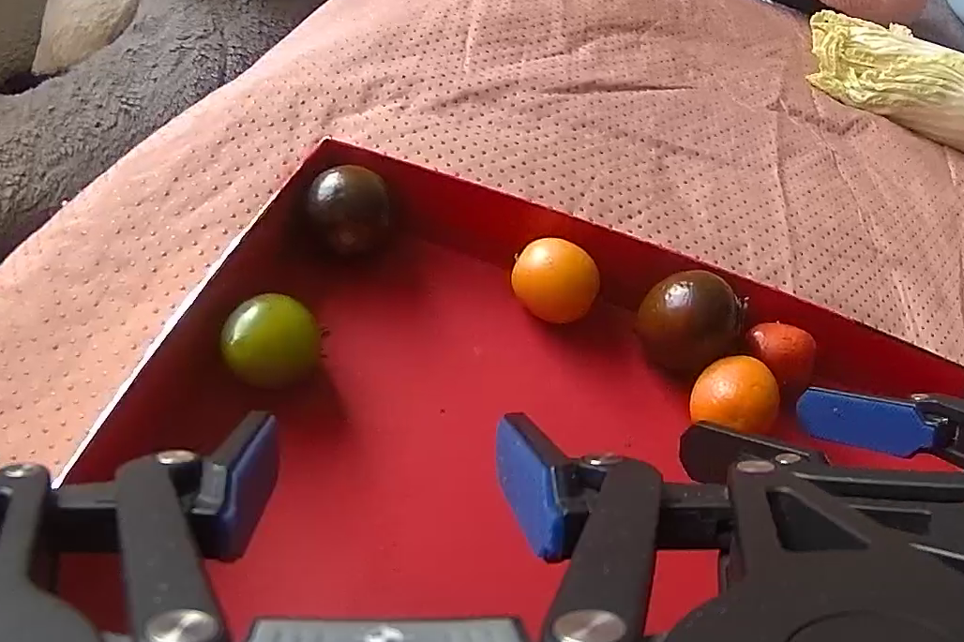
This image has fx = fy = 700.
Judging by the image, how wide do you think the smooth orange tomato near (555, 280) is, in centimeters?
3.5 cm
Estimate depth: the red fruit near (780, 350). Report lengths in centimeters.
23.5 cm
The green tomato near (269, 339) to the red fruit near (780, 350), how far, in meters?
0.189 m
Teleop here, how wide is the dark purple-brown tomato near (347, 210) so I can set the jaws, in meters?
0.034 m
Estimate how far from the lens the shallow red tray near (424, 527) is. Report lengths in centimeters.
20.0 cm
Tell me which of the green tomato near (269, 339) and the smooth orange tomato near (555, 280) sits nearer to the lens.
the green tomato
